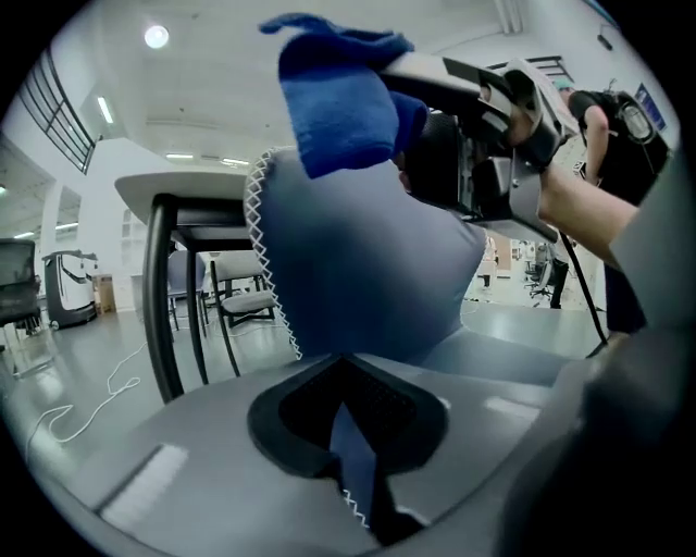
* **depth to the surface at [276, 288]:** 164 mm.
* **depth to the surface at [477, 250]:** 301 mm.
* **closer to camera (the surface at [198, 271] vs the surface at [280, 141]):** The surface at [198, 271].
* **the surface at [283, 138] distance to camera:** 5128 mm.
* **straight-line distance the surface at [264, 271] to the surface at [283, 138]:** 7777 mm.
